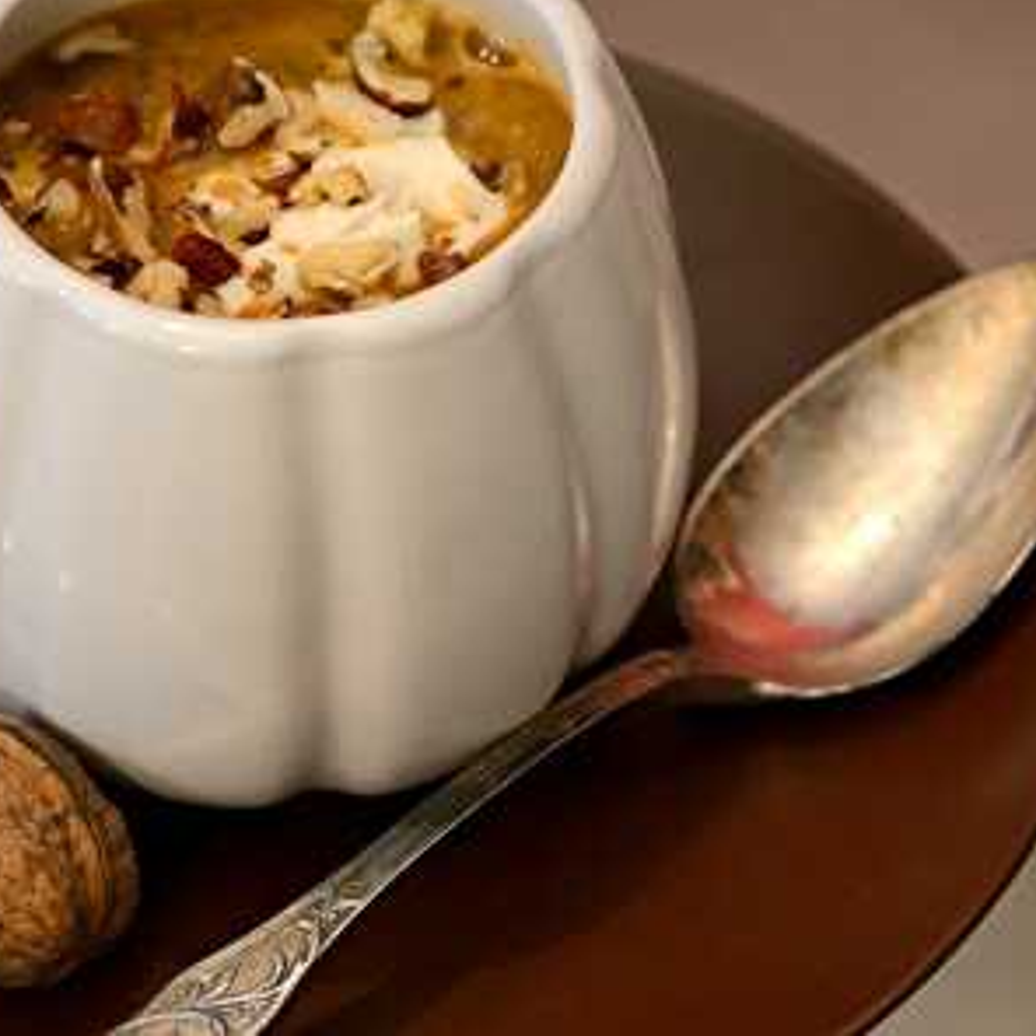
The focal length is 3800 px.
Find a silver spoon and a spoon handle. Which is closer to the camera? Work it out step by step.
Silver spoon: at (789, 565), depth ≈ 51.8 cm
Spoon handle: at (372, 869), depth ≈ 47.1 cm
Comparison: 47.1 < 51.8
Answer: spoon handle
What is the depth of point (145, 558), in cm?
45.1
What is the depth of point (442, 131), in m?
0.486
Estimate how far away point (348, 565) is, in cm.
45.3
